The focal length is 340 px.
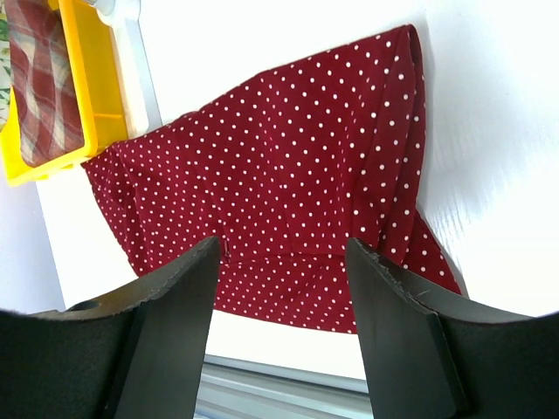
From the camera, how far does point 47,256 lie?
0.759 metres

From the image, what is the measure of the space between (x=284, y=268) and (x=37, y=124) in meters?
0.466

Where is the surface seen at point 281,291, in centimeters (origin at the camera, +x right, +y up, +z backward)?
(0.2, -7.9, -34.0)

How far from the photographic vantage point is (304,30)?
0.292m

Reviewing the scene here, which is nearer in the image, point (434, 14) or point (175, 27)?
point (434, 14)

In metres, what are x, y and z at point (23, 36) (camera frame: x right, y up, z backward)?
(-0.357, 0.245, -0.475)

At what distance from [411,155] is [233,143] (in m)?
0.162

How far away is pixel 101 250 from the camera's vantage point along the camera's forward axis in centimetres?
57.9

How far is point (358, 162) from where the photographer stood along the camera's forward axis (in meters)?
0.233

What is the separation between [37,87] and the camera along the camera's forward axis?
49.8cm

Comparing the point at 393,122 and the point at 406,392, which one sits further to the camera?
the point at 393,122

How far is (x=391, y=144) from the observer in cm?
22.7

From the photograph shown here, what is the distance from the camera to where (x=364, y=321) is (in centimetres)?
11.2

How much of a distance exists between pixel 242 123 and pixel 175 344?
0.830ft

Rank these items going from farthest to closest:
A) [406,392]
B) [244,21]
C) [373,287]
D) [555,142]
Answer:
1. [244,21]
2. [555,142]
3. [373,287]
4. [406,392]

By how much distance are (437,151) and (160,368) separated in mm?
229

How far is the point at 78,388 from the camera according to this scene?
5.2 centimetres

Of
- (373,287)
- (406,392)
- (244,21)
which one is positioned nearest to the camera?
(406,392)

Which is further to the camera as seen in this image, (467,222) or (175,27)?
(175,27)

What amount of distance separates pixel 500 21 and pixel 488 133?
0.069m

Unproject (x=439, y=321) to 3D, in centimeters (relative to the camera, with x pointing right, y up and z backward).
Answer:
(3.0, -2.0, -6.2)

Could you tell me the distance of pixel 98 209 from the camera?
0.568 metres

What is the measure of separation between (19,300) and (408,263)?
80.2 cm
